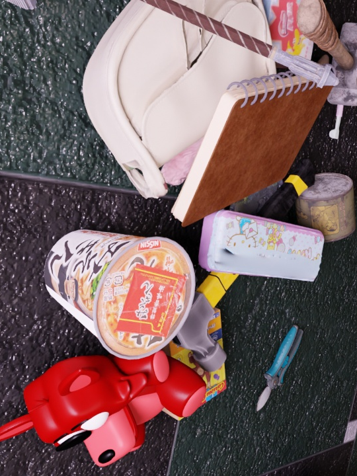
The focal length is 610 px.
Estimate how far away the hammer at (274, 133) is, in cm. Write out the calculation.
Edge pixels: (287, 74), (216, 209)
Actual size parallel to the image plane: about 20.3 cm
Size in the image = sqrt((287 - 216)^2 + (209 - 74)^2) = 153 px
Depth = focal length * actual size / size in the image = 610 * 20.3 / 153 = 80.9 cm
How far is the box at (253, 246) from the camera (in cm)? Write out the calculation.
Edge pixels: (200, 238), (322, 253)
Actual size parallel to the image plane: about 15.7 cm
Size in the image = sqrt((322 - 200)^2 + (253 - 238)^2) = 123 px
Depth = focal length * actual size / size in the image = 610 * 15.7 / 123 = 77.9 cm
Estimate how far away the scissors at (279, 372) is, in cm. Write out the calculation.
Edge pixels: (297, 326), (257, 411)
Actual size parallel to the image plane: about 15.5 cm
Size in the image = sqrt((297 - 257)^2 + (411 - 326)^2) = 94 px
Depth = focal length * actual size / size in the image = 610 * 15.5 / 94 = 100.6 cm
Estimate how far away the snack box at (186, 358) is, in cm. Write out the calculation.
Edge pixels: (218, 309), (177, 420)
Actual size parallel to the image plane: about 15.8 cm
Size in the image = sqrt((218 - 177)^2 + (420 - 309)^2) = 118 px
Depth = focal length * actual size / size in the image = 610 * 15.8 / 118 = 81.7 cm
